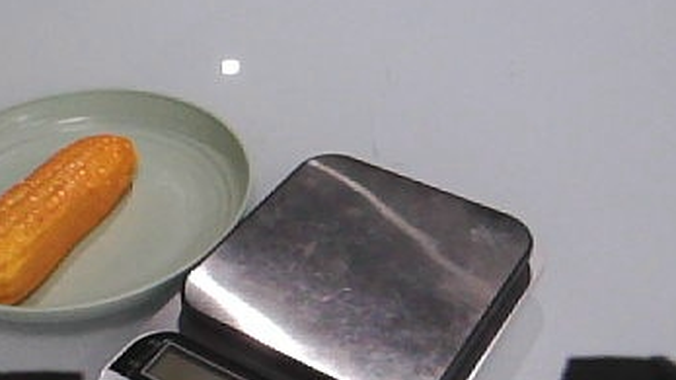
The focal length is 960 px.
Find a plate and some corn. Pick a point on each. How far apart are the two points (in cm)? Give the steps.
Plate: pixel (184, 203), depth: about 55.3 cm
Corn: pixel (2, 254), depth: about 47.3 cm
Difference across the image: about 8.2 cm
Depth difference = 55.3 - 47.3 = 8.0 cm
Distance = sqrt(difference across the image^2 + depth difference^2) = sqrt(8.2^2 + 8.0^2) = 11.5 cm
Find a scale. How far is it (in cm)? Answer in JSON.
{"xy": [343, 316], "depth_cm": 43.6}
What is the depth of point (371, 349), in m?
0.421
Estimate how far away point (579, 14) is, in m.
0.738
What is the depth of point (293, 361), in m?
0.421
